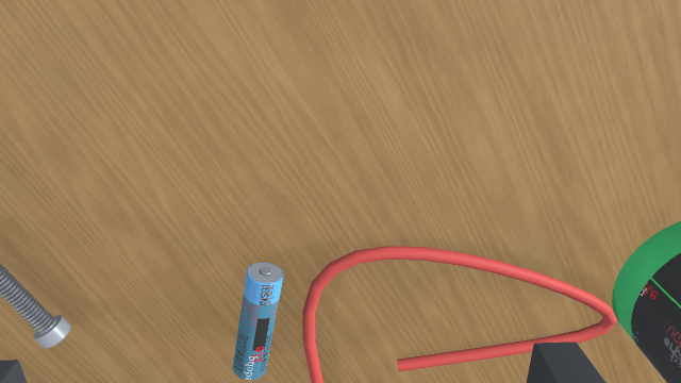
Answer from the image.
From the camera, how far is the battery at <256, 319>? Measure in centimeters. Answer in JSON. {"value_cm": 20.3}
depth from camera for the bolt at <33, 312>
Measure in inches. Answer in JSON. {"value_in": 8.0}
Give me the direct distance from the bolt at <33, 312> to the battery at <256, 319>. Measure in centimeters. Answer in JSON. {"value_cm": 8.7}
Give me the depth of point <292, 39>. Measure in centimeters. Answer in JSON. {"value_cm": 17.1}
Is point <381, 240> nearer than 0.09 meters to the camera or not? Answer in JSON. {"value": false}
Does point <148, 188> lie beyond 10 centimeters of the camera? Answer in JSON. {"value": true}
